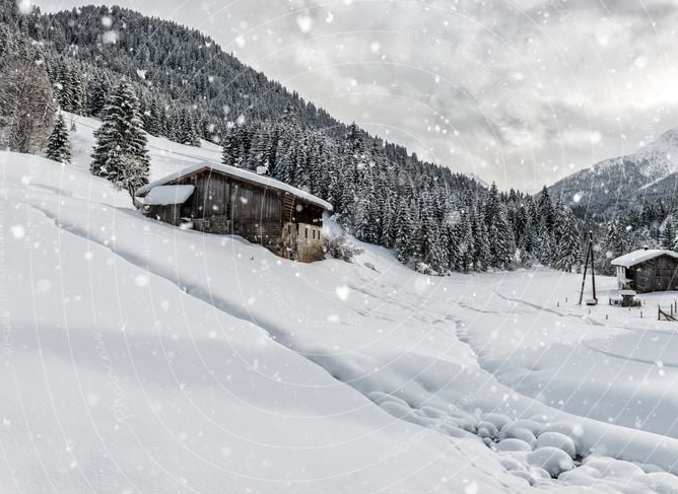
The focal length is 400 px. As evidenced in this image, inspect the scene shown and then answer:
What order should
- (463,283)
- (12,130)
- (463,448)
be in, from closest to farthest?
1. (463,448)
2. (12,130)
3. (463,283)

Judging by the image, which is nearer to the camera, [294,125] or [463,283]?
[463,283]

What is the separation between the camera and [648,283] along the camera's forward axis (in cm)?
4792

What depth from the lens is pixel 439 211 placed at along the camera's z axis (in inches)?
2582

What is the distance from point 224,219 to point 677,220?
80785 millimetres

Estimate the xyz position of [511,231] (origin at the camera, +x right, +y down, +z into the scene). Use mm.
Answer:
(32974, -2927, 74315)

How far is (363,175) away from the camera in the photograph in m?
61.4

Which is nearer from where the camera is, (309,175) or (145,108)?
(309,175)

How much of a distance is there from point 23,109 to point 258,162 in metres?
28.6

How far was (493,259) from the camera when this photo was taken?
227ft

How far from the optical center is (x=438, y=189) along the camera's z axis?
254 ft

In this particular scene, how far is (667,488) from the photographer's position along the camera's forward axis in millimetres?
5567

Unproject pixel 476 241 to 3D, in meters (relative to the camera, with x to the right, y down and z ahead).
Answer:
(23.02, -0.86, 65.07)

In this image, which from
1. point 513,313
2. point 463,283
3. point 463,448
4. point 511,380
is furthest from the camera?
point 463,283

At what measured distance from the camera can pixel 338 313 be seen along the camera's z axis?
15.8 metres

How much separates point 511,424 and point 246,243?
700 inches

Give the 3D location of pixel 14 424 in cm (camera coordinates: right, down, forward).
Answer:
(-295, 162, 372)

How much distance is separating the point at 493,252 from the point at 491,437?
66.7m

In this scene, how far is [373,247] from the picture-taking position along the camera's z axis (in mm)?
56785

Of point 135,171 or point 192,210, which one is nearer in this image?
point 192,210

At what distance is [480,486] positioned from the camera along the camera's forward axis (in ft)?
17.4

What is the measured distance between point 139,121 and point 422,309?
35975 mm

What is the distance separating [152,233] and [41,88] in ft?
118
